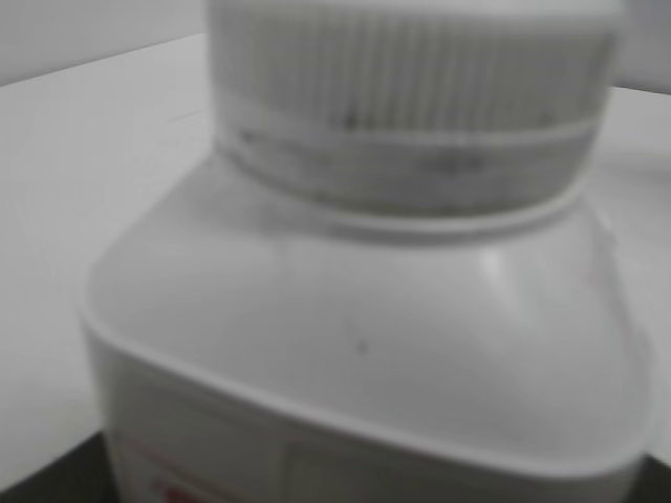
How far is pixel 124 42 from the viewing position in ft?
1.681

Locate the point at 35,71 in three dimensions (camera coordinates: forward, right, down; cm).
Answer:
(42.4, -24.5, -13.2)

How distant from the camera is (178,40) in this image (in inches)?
22.95

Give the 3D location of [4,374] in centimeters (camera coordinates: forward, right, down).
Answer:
(15.5, -9.8, 4.2)

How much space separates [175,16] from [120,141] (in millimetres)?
323

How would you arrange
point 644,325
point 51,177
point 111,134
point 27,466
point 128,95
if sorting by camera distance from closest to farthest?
point 27,466, point 644,325, point 51,177, point 111,134, point 128,95

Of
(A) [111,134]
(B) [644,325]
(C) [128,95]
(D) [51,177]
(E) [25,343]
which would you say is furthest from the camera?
(C) [128,95]

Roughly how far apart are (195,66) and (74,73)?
0.345 feet

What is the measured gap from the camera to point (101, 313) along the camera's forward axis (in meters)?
0.183

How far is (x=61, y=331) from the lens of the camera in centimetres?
17.2

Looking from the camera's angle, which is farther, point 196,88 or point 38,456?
point 196,88

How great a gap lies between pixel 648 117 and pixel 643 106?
0.040m

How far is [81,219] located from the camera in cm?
23.4

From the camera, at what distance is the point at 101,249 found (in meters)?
0.215

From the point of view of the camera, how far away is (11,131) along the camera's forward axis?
12.37 inches

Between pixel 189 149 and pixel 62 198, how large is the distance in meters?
0.086

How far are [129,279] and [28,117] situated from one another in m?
0.199

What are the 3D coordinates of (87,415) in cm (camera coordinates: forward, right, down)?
(14.5, -6.9, 5.1)

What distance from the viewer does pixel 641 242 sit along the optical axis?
26.0 cm

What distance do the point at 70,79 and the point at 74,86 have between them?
0.021 meters

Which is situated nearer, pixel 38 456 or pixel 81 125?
pixel 38 456

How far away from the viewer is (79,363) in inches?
6.32

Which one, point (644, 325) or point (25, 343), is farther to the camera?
point (644, 325)
